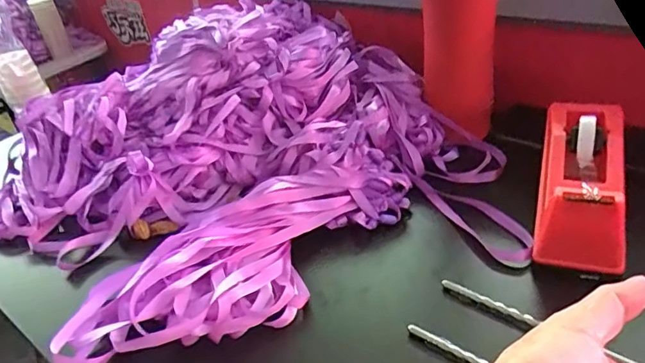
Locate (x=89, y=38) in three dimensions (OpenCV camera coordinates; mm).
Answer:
(-610, -374, 1321)

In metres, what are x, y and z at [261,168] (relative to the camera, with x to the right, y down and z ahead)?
(-0.062, -0.013, 0.515)

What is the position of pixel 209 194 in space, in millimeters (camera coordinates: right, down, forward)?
(-117, 14, 522)

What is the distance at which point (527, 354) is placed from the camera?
22.2 cm

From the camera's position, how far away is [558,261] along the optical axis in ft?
1.227

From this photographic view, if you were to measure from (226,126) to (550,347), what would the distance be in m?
0.379

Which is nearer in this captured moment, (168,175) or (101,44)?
(168,175)

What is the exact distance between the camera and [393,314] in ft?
1.277

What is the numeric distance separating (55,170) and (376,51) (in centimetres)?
39.6

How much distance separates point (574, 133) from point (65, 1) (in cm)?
137.4

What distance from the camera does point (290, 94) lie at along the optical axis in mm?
529

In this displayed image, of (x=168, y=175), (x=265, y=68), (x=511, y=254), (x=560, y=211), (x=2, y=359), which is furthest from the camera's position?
(x=2, y=359)

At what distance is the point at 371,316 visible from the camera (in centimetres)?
38.5

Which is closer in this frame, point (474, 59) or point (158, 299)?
point (158, 299)

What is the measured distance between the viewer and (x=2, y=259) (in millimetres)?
515

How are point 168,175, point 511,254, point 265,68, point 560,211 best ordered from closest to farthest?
point 560,211 → point 511,254 → point 168,175 → point 265,68

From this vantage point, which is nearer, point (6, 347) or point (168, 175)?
point (168, 175)

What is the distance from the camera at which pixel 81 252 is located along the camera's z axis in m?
0.485

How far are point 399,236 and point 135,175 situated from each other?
0.261 meters

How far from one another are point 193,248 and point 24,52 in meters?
0.465

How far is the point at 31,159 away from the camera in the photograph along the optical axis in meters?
0.580

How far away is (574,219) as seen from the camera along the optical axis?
0.357 metres

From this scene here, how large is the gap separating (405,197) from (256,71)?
0.695 feet
